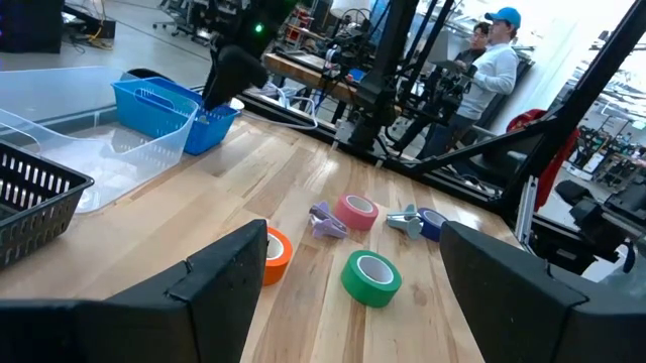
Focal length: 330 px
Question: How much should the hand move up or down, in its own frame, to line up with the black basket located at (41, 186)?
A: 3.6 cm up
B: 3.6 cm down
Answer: B

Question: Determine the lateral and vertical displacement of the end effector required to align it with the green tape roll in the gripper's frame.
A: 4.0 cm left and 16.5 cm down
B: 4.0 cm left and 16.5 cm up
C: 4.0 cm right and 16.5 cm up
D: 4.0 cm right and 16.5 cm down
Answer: D

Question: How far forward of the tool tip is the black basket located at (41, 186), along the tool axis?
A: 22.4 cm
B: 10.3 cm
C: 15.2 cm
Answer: C

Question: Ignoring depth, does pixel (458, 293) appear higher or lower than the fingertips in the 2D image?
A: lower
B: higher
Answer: A

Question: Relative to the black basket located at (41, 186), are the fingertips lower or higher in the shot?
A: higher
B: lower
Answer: B

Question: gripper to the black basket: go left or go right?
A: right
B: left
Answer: B

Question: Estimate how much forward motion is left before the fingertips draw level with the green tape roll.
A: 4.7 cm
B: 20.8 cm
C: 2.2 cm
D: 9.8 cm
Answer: B

